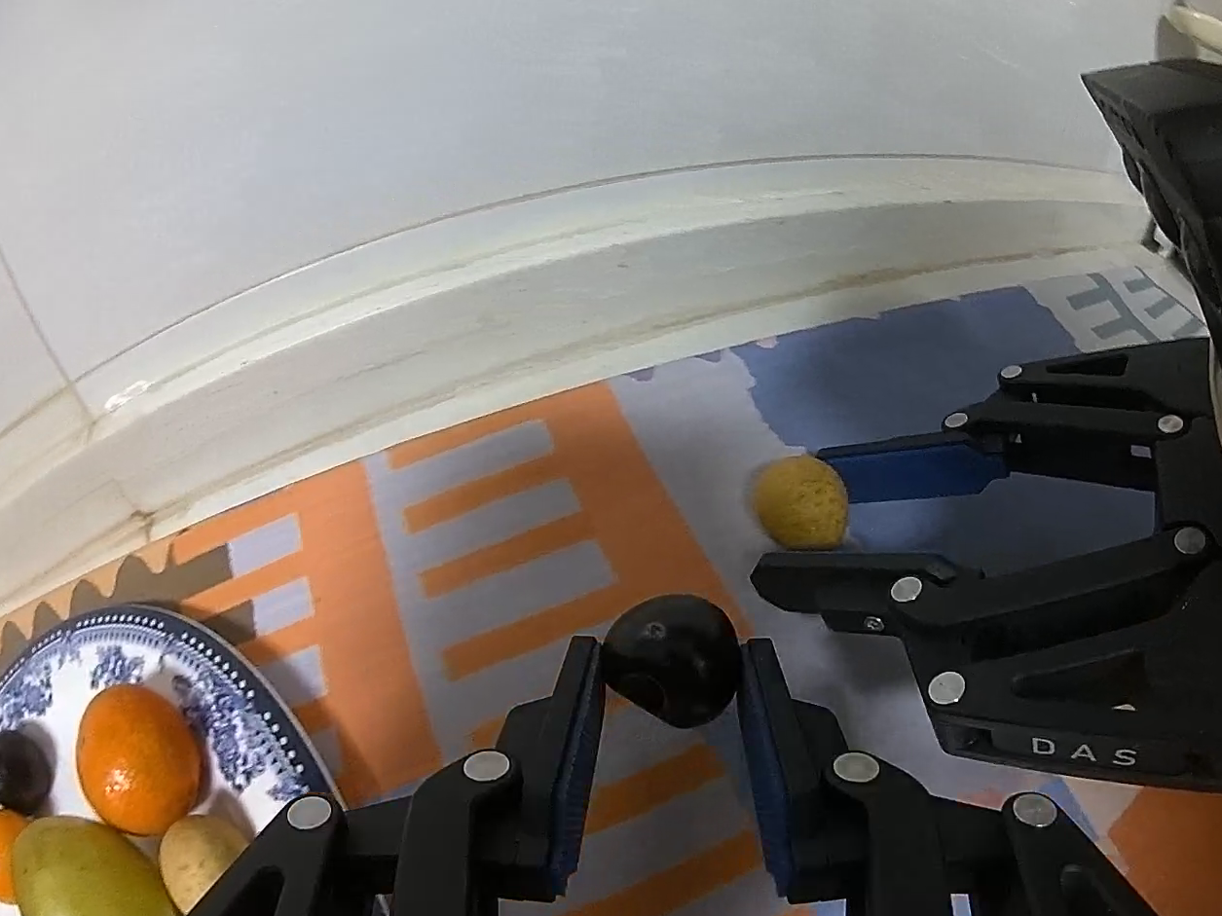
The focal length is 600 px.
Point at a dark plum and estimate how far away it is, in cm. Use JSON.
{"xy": [675, 658], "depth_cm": 11.4}
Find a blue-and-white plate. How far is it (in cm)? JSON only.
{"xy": [230, 700], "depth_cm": 12.0}
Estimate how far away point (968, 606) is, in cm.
10.4
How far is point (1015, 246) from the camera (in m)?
0.301
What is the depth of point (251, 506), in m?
0.168
